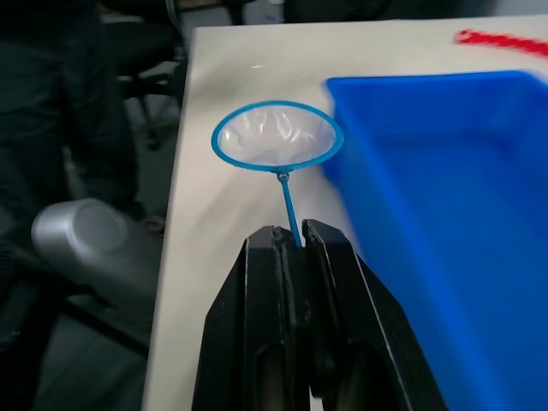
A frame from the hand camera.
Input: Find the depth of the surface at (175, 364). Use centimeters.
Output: 20.1
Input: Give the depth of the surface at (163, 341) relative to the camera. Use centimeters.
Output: 21.0
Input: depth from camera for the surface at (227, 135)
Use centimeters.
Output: 19.3
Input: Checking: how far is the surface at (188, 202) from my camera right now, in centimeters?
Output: 30.0
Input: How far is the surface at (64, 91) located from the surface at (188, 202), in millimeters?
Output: 634
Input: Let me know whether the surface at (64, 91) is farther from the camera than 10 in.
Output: Yes
